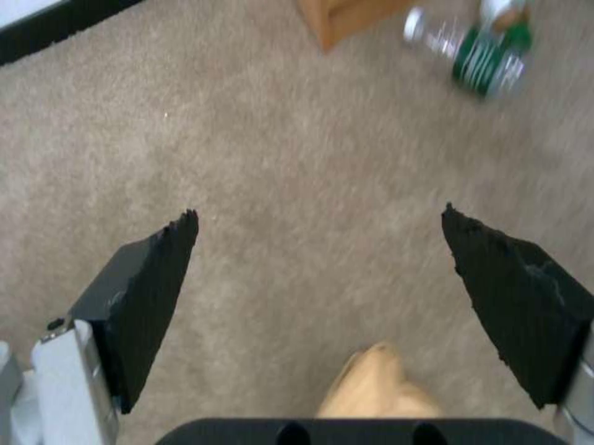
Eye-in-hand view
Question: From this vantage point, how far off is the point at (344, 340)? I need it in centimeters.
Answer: 35.0

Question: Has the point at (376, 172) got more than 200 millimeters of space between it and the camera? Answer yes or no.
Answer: yes

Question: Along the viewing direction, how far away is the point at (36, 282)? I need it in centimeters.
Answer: 43.3

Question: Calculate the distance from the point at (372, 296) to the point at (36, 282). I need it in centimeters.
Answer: 47.1

